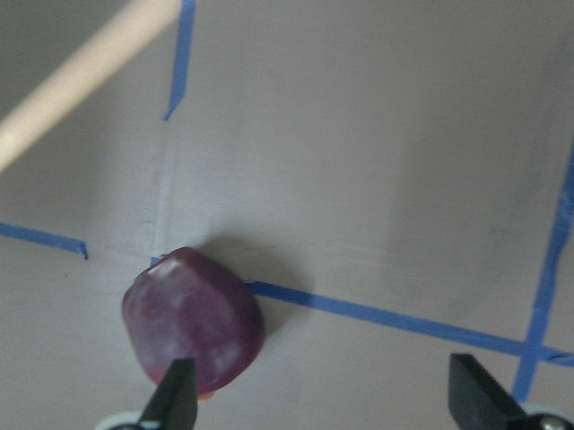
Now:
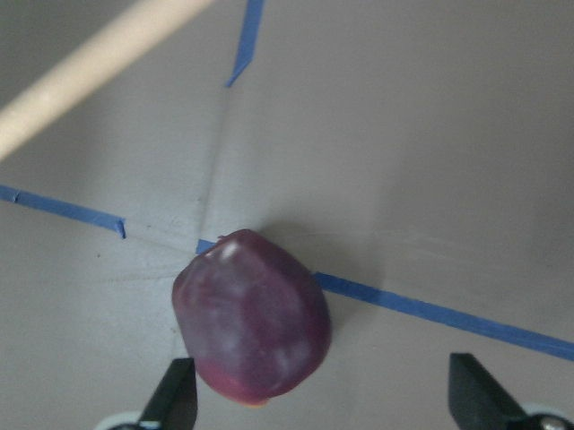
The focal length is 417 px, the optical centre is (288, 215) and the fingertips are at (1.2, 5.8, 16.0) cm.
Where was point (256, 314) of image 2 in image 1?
[191, 321]
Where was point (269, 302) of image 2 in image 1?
[202, 310]
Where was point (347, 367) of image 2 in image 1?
[290, 362]
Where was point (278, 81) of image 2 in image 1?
[209, 112]
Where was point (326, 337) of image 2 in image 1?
[258, 337]
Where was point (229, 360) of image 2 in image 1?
[168, 362]
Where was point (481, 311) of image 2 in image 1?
[399, 308]
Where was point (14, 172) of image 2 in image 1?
out of view
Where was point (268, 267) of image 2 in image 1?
[201, 280]
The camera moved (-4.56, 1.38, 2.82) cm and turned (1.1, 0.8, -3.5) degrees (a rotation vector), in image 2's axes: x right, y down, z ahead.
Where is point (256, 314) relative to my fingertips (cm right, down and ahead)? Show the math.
Match in image 1: (191, 321)
Lens distortion: small
Corrected for the turn = (191, 321) rotated by (-1.1, -0.8, 3.5) degrees = (178, 324)
Disparity in x = 178 - 256 = -78 px
Pixels from centre = 178 - 288 = -110 px
Depth = (focal length × move right - pixels from centre × move ahead) / disparity = (417 × (-4.56) - (-110) × 2.82) / (-78) = (-1901.52 - (-310.2)) / (-78) = -1591.32 / (-78) = 20.4 cm
Right of the camera = (x - centre x) × depth / focal length = (256 - 288) × 20.4 / 417 = -1.6 cm
Down from the camera = (y - centre y) × depth / focal length = (314 - 215) × 20.4 / 417 = 4.8 cm
From the fingertips = (right, down, depth) - fingertips = (-1.6, 4.8, 20.4) - (1.2, 5.8, 16.0) = (-2.8, -1.0, 4.4) cm
Between the fingers? no
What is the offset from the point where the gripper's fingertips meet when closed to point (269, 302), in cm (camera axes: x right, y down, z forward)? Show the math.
Match in image 1: (202, 310)
Lens distortion: small
Corrected for the turn = (202, 310) rotated by (-1.1, -0.8, 3.5) degrees = (190, 313)
Disparity in x = 190 - 269 = -79 px
Pixels from centre = 190 - 288 = -98 px
Depth = (focal length × move right - pixels from centre × move ahead) / disparity = (417 × (-4.56) - (-98) × 2.82) / (-79) = (-1901.52 - (-276.36)) / (-79) = -1625.16 / (-79) = 20.6 cm
Right of the camera = (x - centre x) × depth / focal length = (269 - 288) × 20.6 / 417 = -0.9 cm
Down from the camera = (y - centre y) × depth / focal length = (302 - 215) × 20.6 / 417 = 4.3 cm
From the fingertips = (right, down, depth) - fingertips = (-0.9, 4.3, 20.6) - (1.2, 5.8, 16.0) = (-2.1, -1.5, 4.6) cm
Between the fingers? no
